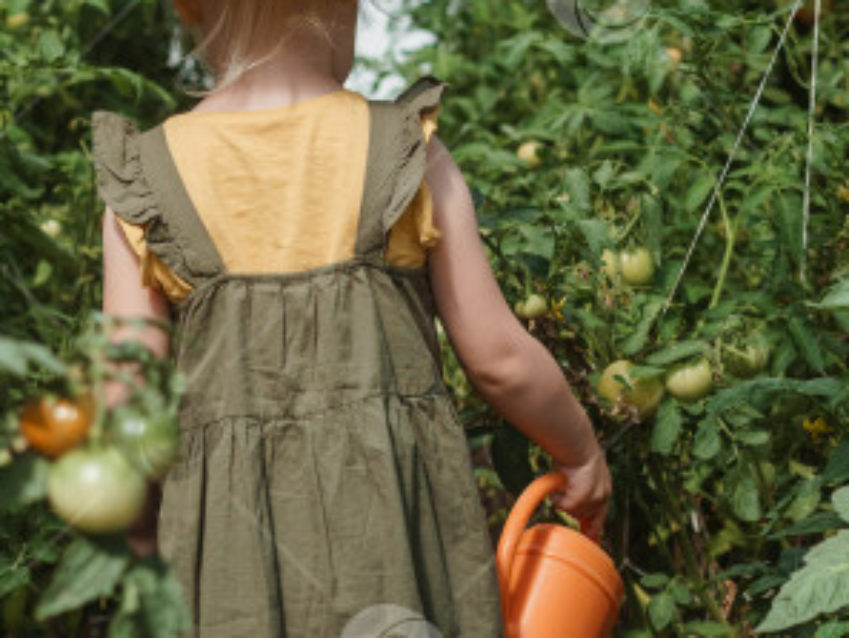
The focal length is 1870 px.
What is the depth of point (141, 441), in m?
1.014
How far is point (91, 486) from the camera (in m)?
0.988
